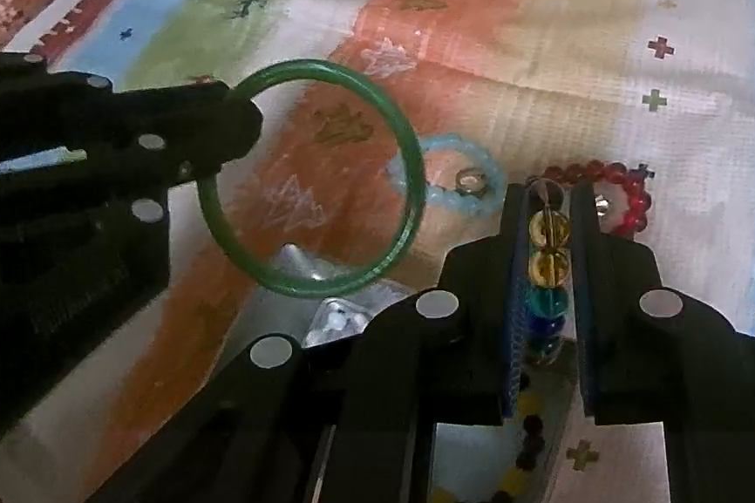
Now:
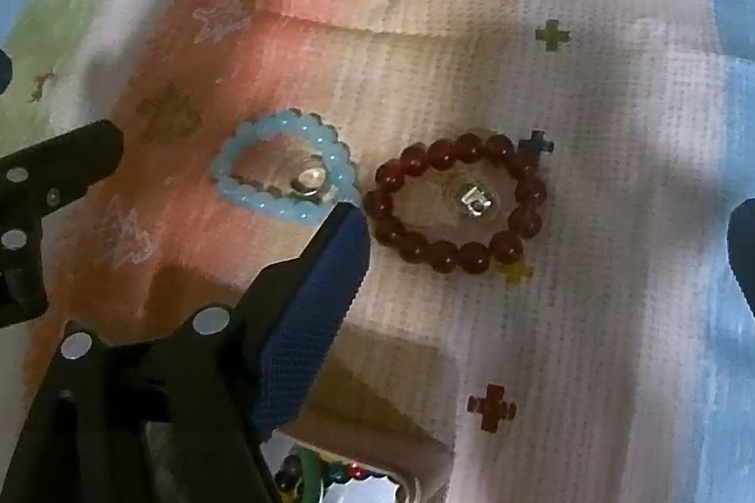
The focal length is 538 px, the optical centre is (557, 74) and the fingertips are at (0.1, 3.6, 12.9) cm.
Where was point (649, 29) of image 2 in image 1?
[721, 101]
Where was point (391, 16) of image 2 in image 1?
[532, 76]
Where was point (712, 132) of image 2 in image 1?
out of view
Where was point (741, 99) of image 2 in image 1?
out of view
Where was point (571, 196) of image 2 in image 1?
[666, 208]
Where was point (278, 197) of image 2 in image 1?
[445, 191]
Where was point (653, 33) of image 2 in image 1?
[723, 104]
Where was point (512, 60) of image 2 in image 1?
[624, 115]
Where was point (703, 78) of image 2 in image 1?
out of view
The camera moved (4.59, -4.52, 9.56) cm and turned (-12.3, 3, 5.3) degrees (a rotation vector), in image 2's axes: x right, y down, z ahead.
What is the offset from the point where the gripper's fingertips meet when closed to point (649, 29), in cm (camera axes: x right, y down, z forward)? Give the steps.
Match in image 1: (721, 101)
Lens distortion: small
Without the rotation = (721, 101) rotated by (12.3, -3, -5.3) degrees = (689, -29)
Disparity in y = -29 - 29 = -58 px
Pixels from centre = -29 - 74 = -103 px
Depth = (focal length * move down - pixels from centre * move ahead) / disparity = (538 * (-4.52) - (-103) * 9.56) / (-58) = (-2431.76 - (-984.68)) / (-58) = -1447.08 / (-58) = 24.9 cm
Right of the camera = (x - centre x) * depth / focal length = (649 - 557) * 24.9 / 538 = 4.3 cm
Down from the camera = (y - centre y) * depth / focal length = (29 - 74) * 24.9 / 538 = -2.1 cm
From the fingertips = (right, down, depth) - fingertips = (4.3, -2.1, 24.9) - (0.1, 3.6, 12.9) = (4.2, -5.7, 12.0) cm
Between the fingers? no
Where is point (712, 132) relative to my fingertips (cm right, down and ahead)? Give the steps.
Match in image 1: out of view, so can't triangulate
Depth ≈ 23.3 cm
Right of the camera ≈ 7.0 cm
Down from the camera ≈ 2.6 cm
From the fingertips = (right, down, depth) - fingertips = (7.0, 2.6, 23.3) - (0.1, 3.6, 12.9) = (6.9, -1.0, 10.4) cm
Between the fingers? no
